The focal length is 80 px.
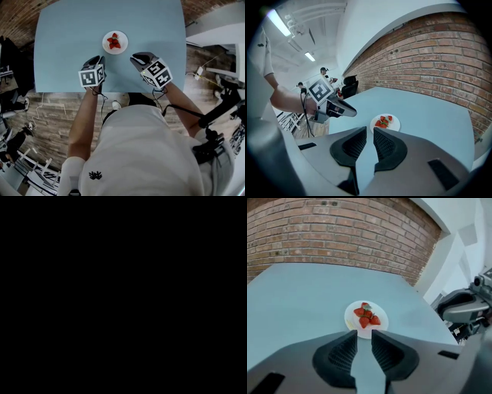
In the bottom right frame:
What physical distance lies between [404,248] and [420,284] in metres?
0.534

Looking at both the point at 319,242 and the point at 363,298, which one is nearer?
the point at 363,298

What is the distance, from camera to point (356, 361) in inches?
6.05

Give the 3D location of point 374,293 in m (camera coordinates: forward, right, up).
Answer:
(0.391, 0.025, 0.014)

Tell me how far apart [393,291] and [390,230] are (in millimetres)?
484

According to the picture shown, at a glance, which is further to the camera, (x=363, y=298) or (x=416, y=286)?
(x=416, y=286)

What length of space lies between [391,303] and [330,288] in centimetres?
29.7

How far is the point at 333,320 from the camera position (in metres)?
0.220

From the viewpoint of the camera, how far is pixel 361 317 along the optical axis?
232mm

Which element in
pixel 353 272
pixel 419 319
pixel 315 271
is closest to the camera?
pixel 419 319

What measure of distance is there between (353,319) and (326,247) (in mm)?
542

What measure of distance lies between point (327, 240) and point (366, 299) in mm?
496

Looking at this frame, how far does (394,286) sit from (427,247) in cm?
66.6

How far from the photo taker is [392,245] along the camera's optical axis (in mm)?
566

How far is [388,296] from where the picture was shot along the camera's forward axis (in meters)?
0.406

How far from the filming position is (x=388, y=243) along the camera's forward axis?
54.9 cm

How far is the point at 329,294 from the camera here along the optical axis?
0.298 m

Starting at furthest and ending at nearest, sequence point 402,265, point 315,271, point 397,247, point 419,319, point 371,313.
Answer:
point 402,265
point 397,247
point 315,271
point 419,319
point 371,313

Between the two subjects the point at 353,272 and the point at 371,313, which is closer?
the point at 371,313

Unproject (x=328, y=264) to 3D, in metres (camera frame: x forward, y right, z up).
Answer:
(0.522, -0.316, 0.244)

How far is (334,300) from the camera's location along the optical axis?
280 millimetres

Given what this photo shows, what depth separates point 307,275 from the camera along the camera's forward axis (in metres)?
0.350

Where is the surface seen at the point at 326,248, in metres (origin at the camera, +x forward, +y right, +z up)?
(0.454, -0.305, 0.347)
